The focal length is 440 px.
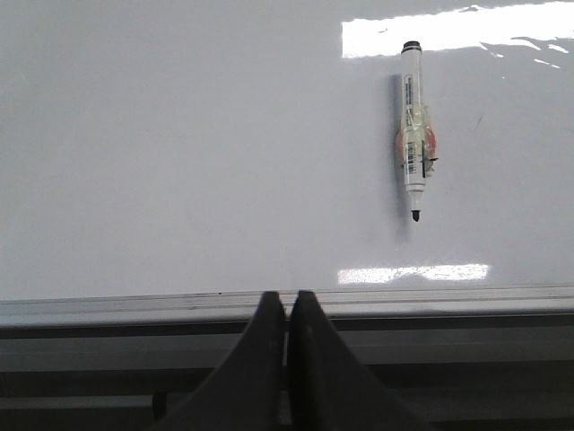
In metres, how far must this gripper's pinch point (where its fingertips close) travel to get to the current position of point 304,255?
0.216

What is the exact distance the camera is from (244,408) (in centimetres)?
6.6

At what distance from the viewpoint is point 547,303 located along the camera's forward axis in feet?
1.035

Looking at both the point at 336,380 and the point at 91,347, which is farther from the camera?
the point at 91,347

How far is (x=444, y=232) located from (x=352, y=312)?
9.2cm

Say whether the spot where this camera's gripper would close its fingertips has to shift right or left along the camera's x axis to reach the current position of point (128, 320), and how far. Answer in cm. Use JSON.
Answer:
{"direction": "left", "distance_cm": 11.4}

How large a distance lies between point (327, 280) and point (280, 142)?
4.51 inches

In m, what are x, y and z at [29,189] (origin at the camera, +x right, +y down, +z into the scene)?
(-0.205, -0.007, 0.354)

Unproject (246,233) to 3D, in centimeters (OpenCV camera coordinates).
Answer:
(-3.2, 2.8, 33.7)

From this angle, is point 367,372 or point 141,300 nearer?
point 367,372

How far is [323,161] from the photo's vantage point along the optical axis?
348 mm

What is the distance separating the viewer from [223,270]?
1.085 ft

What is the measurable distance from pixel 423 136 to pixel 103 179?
24.9 centimetres

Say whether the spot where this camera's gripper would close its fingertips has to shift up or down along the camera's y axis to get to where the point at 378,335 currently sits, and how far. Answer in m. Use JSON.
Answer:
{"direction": "down", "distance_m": 0.069}

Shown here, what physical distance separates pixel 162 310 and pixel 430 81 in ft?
0.899

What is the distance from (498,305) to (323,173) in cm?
15.7

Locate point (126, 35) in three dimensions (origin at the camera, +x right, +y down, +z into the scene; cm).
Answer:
(-13.9, -13.9, 38.4)

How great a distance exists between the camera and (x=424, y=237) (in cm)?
33.1

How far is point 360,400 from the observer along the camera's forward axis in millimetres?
69

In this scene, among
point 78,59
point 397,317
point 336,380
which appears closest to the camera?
point 336,380

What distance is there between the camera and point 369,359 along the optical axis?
0.357m

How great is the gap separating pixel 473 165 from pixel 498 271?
8.1 cm

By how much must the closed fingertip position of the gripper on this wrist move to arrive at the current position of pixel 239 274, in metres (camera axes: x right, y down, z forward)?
(-0.036, 0.024, 0.214)

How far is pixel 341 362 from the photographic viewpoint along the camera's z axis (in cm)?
8.1

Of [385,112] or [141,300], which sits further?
[385,112]

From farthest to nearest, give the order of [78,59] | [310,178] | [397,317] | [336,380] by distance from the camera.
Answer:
[78,59] > [310,178] > [397,317] > [336,380]

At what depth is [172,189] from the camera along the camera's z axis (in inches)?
13.72
